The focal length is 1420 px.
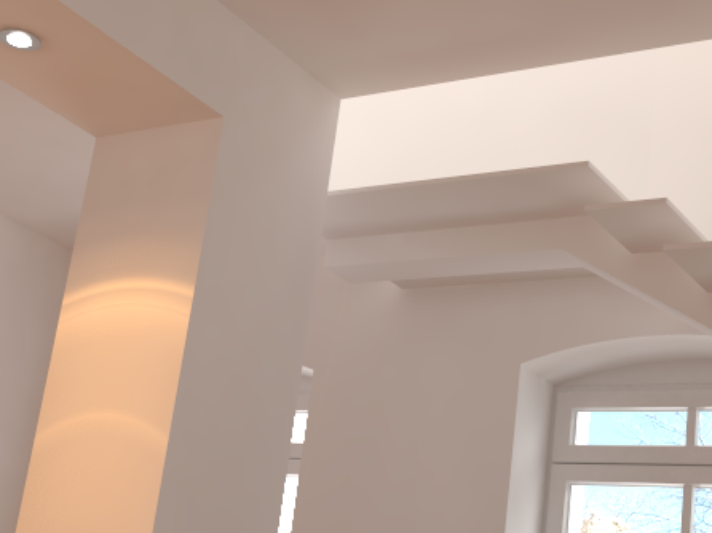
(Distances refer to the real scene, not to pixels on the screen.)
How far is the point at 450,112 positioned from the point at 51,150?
1.96m

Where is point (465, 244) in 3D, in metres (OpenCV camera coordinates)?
(0.45, -0.09, 5.89)

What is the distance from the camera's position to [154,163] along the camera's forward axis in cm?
522

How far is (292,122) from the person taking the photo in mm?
5478

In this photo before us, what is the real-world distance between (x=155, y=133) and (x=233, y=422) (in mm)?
1126

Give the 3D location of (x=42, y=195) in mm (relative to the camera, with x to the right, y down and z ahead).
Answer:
(-1644, -372, 7324)

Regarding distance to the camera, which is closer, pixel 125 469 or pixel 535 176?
pixel 125 469

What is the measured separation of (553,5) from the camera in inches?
192

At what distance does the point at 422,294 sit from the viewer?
6.74 m

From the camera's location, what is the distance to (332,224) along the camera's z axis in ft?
20.0

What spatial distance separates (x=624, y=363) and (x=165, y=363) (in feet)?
7.97

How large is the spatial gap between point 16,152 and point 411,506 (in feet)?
8.30

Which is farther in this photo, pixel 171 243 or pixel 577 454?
pixel 577 454

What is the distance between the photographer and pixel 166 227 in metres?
5.07

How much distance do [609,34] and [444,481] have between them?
225 cm

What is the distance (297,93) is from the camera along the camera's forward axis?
5.52 metres

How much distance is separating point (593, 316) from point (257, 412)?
178 cm

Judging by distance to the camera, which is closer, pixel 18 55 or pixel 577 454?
pixel 18 55

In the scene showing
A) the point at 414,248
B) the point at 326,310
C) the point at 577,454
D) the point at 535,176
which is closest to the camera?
the point at 535,176

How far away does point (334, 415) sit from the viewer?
22.2 ft

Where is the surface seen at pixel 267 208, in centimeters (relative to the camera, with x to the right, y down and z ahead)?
(-33, -22, 530)

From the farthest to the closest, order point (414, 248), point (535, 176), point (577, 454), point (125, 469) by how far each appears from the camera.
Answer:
point (577, 454) > point (414, 248) > point (535, 176) > point (125, 469)

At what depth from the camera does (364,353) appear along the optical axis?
680 centimetres
